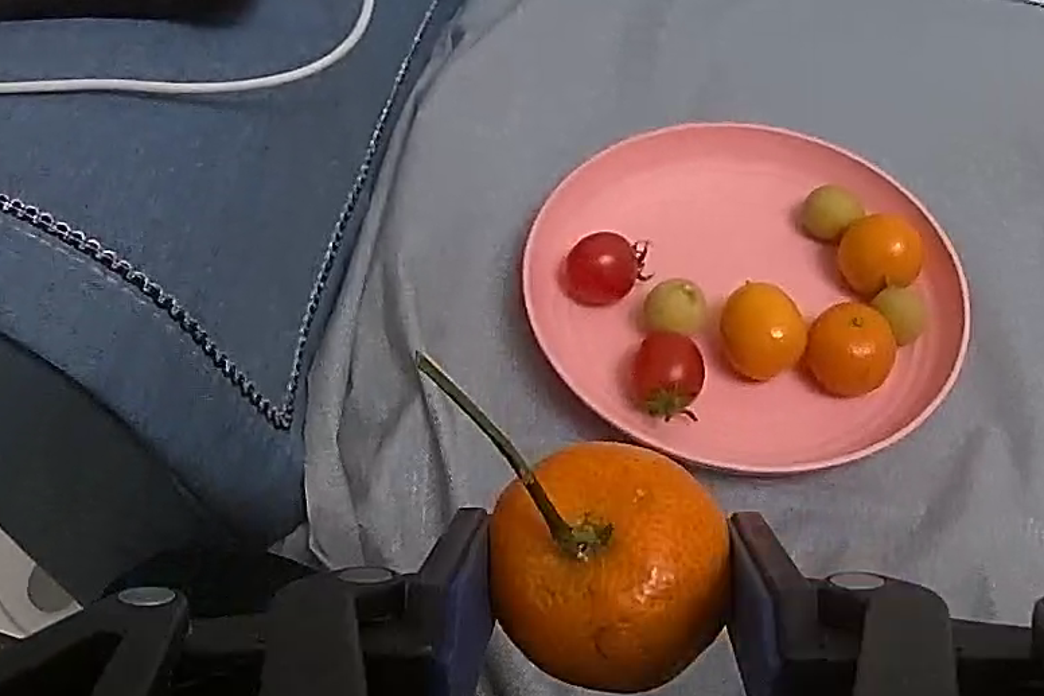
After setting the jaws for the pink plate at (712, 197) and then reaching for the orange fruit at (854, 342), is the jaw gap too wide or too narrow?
Too wide.
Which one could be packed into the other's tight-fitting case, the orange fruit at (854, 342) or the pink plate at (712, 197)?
The orange fruit.
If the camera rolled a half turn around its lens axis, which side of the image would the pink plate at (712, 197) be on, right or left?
Left.
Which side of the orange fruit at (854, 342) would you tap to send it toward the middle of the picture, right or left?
Right.
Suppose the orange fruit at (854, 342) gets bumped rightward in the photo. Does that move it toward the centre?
No.
